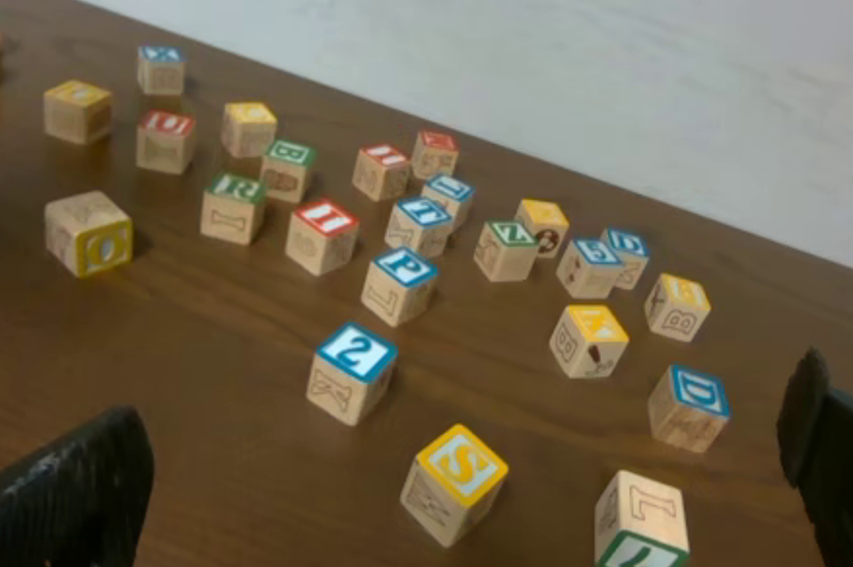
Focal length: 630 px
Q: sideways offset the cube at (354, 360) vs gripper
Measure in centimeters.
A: 4.6 cm left
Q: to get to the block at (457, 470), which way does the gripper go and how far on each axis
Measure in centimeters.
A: 0.1 cm right, 12.5 cm down and 11.7 cm forward
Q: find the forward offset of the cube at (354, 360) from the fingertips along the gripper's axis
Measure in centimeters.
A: ~16.3 cm
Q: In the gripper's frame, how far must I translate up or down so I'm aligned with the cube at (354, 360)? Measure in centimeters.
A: 10.6 cm down
